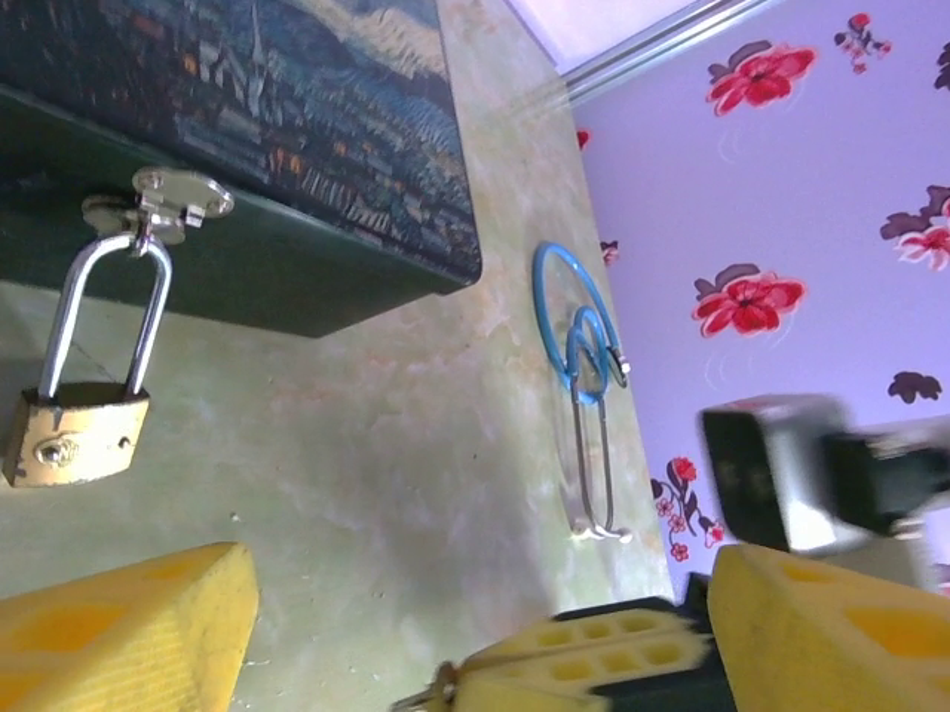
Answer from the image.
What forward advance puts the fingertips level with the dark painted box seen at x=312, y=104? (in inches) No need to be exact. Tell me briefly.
4 in.

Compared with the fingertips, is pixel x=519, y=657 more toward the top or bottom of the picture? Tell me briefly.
Pixel x=519, y=657 is nearer the bottom of the picture than the fingertips.

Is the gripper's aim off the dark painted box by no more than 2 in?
No

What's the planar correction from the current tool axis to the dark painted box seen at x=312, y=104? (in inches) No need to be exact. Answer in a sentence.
Go 2 in to the left and 2 in up.

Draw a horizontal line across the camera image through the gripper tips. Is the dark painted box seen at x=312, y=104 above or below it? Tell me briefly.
The dark painted box seen at x=312, y=104 appears above the gripper tips in the camera image.

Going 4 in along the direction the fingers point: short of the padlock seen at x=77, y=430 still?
No

